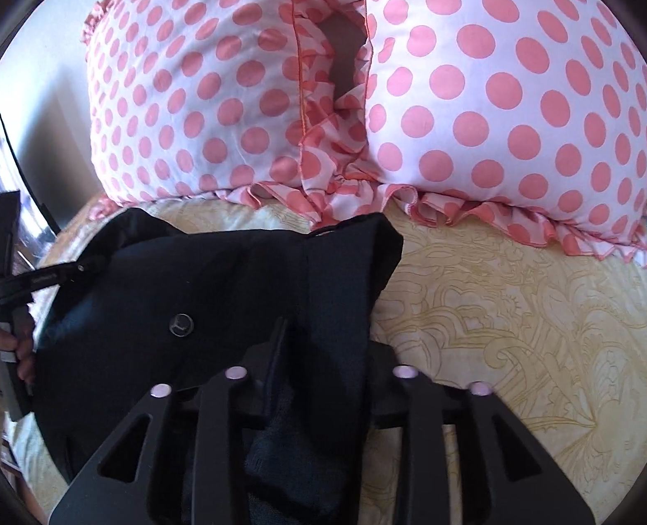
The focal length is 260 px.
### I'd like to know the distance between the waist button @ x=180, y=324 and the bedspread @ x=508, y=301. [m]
Somewhere around 0.203 m.

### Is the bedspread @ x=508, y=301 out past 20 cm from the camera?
No.

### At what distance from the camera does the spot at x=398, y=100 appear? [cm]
It's 17.3 cm away.

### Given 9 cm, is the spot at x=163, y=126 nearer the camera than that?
No.

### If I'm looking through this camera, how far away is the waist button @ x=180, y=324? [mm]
Roughly 126 mm.

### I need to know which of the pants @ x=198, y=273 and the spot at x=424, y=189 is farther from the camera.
The spot at x=424, y=189 sits farther back.

